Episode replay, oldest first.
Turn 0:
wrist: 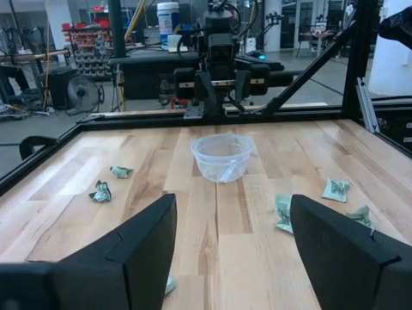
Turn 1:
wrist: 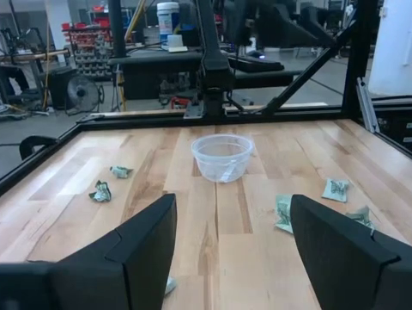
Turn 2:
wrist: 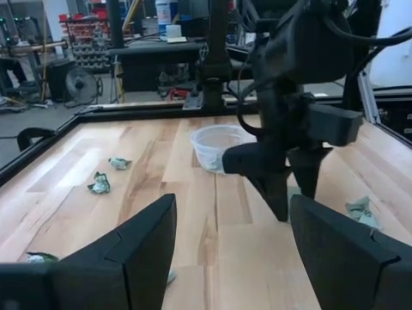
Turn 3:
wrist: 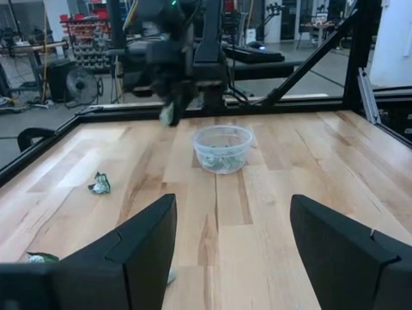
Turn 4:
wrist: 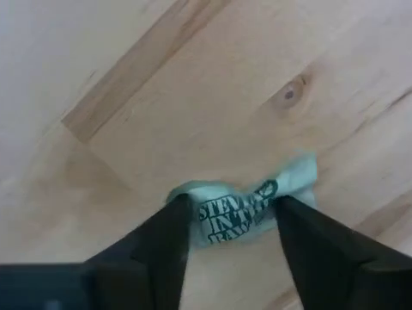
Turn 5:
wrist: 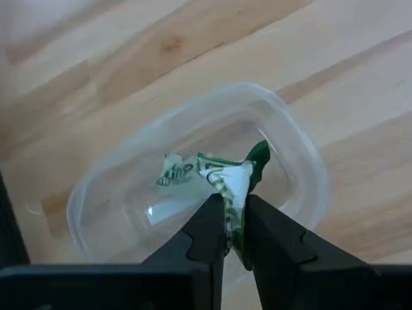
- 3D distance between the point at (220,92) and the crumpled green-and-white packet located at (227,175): 11.5 cm
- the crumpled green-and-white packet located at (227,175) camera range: 10.9 cm
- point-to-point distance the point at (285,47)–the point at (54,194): 24.6 cm
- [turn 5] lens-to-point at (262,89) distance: 20.1 cm
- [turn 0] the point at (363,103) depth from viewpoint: 67.5 cm
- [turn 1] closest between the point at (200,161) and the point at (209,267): the point at (209,267)
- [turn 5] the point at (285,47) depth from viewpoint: 21.9 cm
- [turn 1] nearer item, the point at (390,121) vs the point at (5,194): the point at (5,194)
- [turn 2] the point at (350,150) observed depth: 52.3 cm
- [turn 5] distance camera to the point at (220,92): 21.0 cm
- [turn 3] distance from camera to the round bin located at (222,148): 44.0 cm
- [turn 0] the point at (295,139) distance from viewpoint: 62.8 cm
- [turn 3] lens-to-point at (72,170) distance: 49.7 cm
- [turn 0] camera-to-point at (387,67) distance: 307.3 cm
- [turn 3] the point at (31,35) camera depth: 376.9 cm
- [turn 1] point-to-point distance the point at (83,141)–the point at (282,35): 50.5 cm
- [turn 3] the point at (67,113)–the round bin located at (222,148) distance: 353.7 cm
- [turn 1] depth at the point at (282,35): 39.3 cm
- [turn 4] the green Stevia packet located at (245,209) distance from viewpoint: 10.7 cm
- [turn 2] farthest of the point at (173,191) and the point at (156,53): the point at (156,53)
